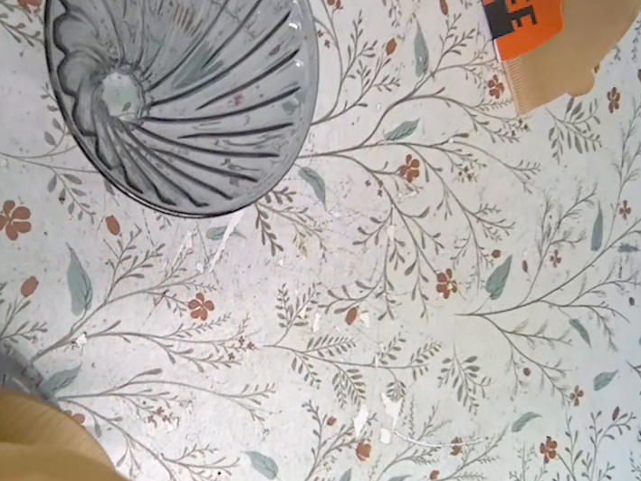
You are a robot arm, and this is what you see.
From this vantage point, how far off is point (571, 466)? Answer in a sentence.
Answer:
Point (571, 466) sits about 51.4 centimeters away.
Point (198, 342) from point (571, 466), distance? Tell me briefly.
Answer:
Just about 34.1 centimeters.
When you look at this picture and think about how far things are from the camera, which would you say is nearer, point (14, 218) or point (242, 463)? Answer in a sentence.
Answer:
I'd say point (14, 218).
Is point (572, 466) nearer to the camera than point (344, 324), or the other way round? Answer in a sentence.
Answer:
Point (344, 324) is nearer.
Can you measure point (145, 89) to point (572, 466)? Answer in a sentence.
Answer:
That's roughly 42.3 centimeters.
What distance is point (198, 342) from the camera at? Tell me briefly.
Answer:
Close to 31.5 centimeters.
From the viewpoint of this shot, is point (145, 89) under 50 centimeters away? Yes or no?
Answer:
Yes.
